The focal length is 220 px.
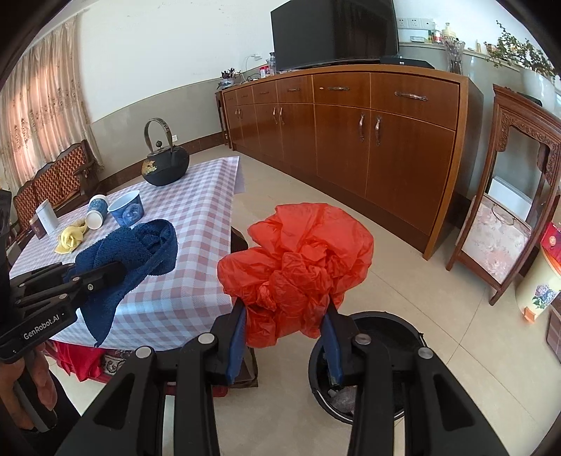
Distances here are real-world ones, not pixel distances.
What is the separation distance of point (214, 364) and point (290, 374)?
58.4 centimetres

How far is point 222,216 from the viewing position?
15.21 inches

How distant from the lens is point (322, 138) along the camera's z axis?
1.068 meters

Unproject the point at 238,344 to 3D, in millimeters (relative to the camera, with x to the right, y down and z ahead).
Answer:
(-18, 43, 80)

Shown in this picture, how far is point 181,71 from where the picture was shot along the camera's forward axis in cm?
185.2

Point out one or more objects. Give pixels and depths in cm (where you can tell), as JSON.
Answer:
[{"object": "crumpled red plastic bag", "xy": [298, 260], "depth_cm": 9.7}, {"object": "long wooden sideboard", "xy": [368, 140], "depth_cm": 82.5}, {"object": "carved stand", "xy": [508, 218]}, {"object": "yellow rag", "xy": [72, 239]}, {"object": "round black bin", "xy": [400, 333], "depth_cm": 38.5}]

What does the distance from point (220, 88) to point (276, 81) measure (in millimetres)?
1589

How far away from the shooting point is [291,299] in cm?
9.7

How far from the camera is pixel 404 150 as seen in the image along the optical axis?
0.694 metres

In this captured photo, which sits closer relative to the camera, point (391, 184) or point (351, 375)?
point (351, 375)

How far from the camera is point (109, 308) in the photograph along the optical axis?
0.118m

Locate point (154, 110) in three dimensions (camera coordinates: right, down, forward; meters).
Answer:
(-1.613, -1.649, 1.965)

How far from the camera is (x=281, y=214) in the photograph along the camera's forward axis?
11.6 centimetres

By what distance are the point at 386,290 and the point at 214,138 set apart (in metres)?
2.807

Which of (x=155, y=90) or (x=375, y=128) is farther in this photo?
(x=155, y=90)

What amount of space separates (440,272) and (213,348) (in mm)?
970

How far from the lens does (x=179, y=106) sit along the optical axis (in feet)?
6.952

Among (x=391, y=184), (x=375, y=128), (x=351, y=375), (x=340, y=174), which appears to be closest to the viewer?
(x=351, y=375)
